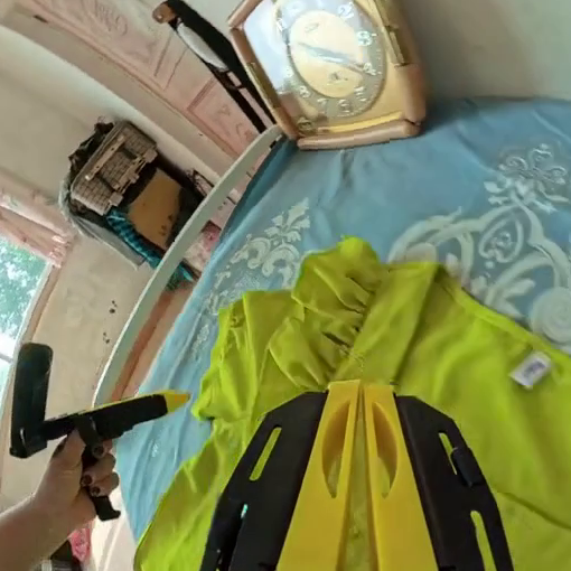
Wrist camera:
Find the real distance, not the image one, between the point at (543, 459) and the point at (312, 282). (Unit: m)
It comes to 0.280m.
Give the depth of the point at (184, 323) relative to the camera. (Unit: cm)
The depth is 67.8cm.
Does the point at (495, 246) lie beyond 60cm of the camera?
no
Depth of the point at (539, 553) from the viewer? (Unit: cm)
It's 10.4cm away.
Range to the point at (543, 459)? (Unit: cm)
That's 14.2cm.
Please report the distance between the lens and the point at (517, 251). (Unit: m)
Estimated at 0.254m.
